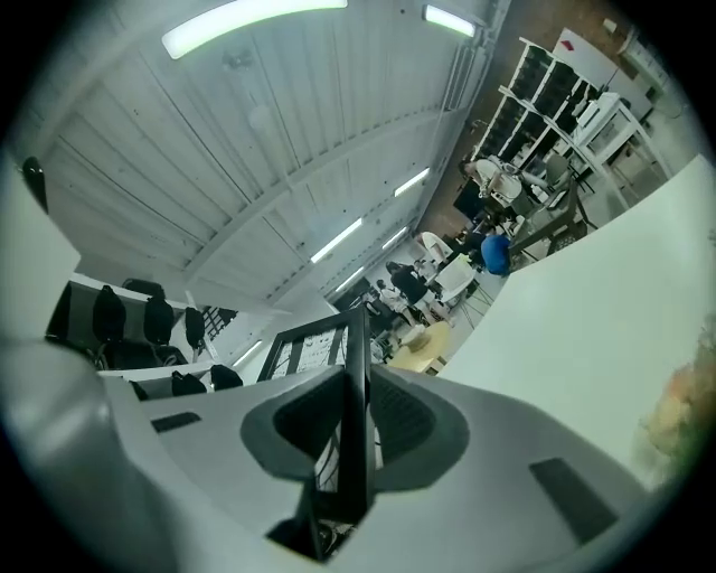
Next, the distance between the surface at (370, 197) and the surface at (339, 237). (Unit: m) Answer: I'd say 1.360 meters.
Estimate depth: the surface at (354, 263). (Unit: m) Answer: Maybe 4.865 meters.
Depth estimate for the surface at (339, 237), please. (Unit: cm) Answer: Looks like 291.3 centimeters.
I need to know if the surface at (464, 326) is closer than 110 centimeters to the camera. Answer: no
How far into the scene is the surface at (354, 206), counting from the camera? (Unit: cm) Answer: About 329.7 centimeters.
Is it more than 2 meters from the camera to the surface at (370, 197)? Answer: yes
